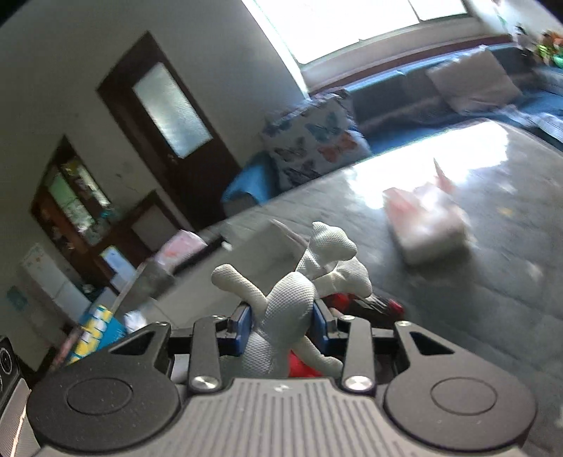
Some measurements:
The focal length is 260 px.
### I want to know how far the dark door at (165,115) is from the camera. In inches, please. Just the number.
87.0

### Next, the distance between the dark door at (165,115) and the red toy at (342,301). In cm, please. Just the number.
267.6

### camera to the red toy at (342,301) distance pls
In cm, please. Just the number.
22.6

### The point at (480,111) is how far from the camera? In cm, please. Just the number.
110.4

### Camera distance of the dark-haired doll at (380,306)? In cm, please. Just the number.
20.1

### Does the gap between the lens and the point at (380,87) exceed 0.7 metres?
yes

